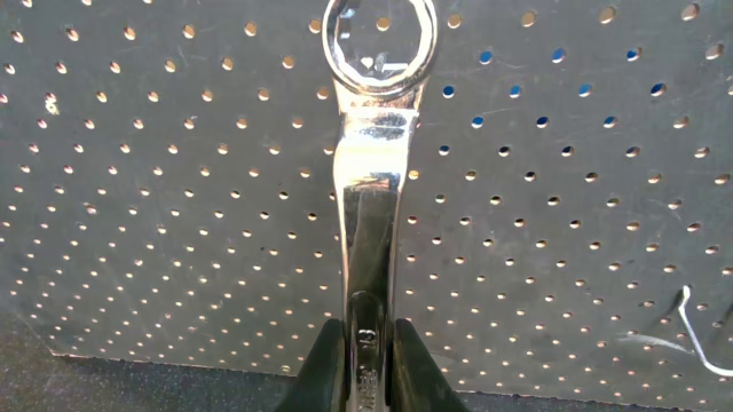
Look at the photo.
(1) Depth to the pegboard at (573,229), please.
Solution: I'd estimate 179 mm.
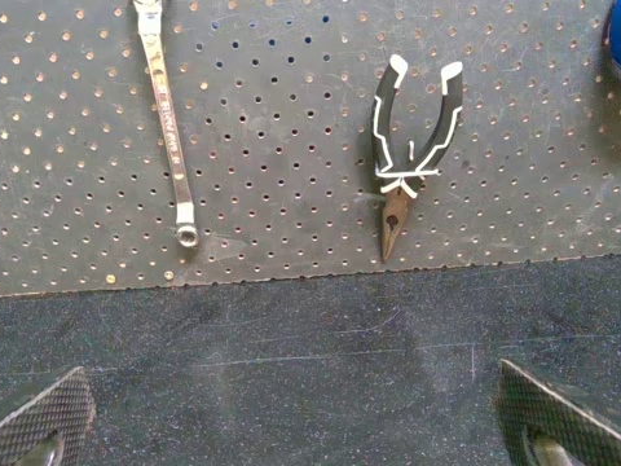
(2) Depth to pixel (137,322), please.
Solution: I'd estimate 330 mm.
